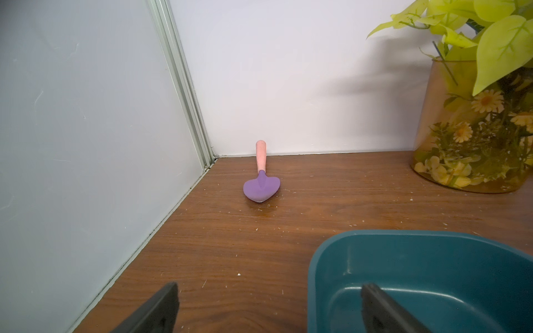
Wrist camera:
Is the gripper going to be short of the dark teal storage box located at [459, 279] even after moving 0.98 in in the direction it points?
Yes.

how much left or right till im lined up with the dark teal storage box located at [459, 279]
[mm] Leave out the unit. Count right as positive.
177

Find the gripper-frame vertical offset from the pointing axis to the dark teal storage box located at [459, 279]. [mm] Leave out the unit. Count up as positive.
-64

